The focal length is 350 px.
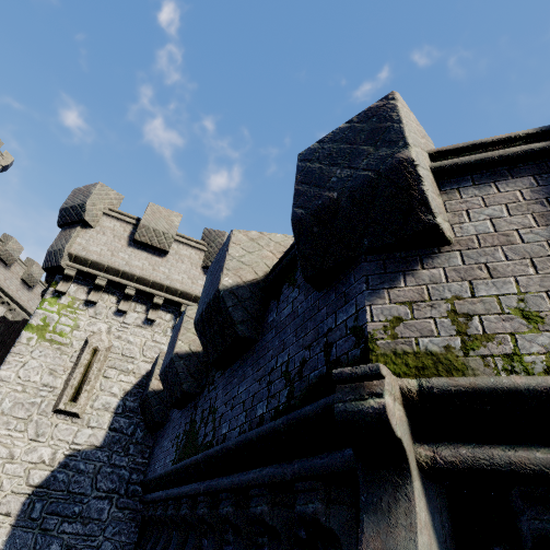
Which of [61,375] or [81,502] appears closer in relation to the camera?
[81,502]

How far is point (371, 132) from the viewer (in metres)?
3.59

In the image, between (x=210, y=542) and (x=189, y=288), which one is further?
(x=189, y=288)

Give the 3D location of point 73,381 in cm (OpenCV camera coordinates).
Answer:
(-584, 305, 1009)

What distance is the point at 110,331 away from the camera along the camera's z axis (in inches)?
447

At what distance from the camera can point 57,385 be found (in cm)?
997

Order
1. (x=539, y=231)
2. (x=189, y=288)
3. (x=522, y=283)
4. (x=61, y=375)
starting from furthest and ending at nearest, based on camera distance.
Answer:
(x=189, y=288)
(x=61, y=375)
(x=539, y=231)
(x=522, y=283)

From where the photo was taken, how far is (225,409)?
525 centimetres

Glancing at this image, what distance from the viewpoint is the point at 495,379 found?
226cm

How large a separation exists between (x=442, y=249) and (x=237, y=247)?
3.35 meters

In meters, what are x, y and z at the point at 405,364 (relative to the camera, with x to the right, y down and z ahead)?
(0.90, 0.61, 2.51)

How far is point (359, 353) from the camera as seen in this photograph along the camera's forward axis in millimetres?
2746

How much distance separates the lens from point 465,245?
2928 millimetres

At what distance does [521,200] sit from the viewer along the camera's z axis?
3023 mm

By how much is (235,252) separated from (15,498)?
853 cm

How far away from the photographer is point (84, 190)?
41.9ft

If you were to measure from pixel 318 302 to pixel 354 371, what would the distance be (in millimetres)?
1385

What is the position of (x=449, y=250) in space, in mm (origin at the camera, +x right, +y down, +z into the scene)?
(1437, -207, 2941)

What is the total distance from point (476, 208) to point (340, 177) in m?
1.24

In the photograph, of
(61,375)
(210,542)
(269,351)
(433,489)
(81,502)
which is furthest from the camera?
(61,375)

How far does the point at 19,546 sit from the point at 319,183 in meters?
10.6

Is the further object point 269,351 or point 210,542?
point 210,542

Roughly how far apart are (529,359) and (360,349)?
1.05m
